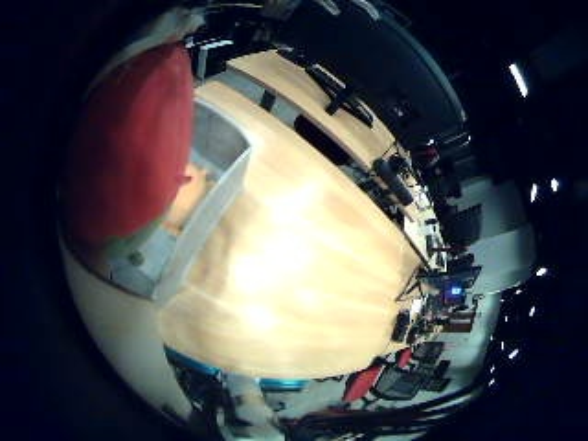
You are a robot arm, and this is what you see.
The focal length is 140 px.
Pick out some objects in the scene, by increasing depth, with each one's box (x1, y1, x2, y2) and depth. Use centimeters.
1. wooden desk: [160, 83, 419, 379]; 34.8 cm
2. wooden desk: [228, 51, 395, 171]; 43.9 cm

